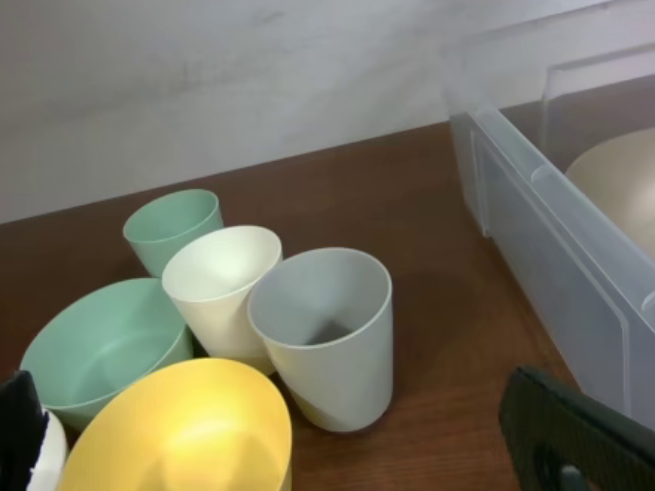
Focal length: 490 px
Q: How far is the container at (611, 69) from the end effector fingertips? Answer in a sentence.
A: The container at (611, 69) is located 447 mm from the end effector's fingertips.
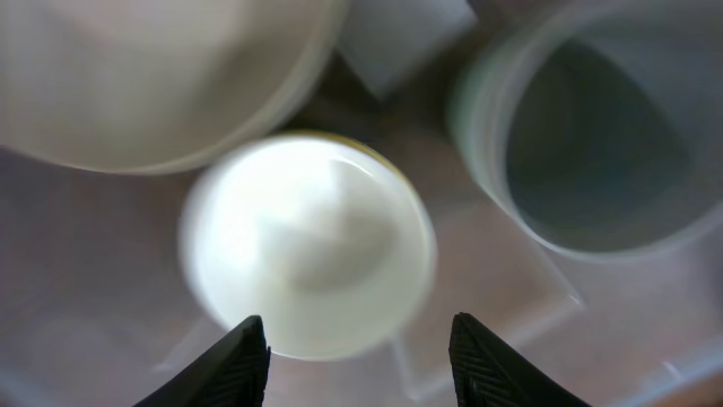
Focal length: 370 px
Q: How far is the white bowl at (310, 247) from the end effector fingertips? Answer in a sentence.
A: The white bowl at (310, 247) is located 126 mm from the end effector's fingertips.
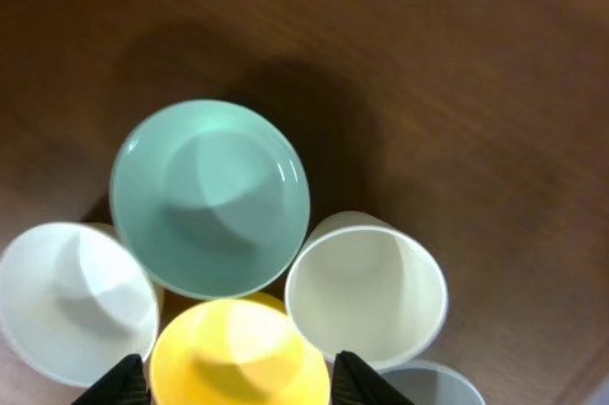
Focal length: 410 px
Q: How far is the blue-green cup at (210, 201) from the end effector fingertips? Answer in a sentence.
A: The blue-green cup at (210, 201) is located 208 mm from the end effector's fingertips.
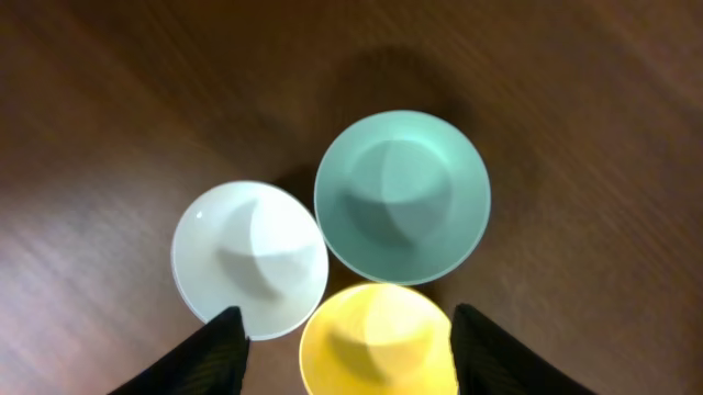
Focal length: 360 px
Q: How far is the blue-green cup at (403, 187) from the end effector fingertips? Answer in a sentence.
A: The blue-green cup at (403, 187) is located 204 mm from the end effector's fingertips.
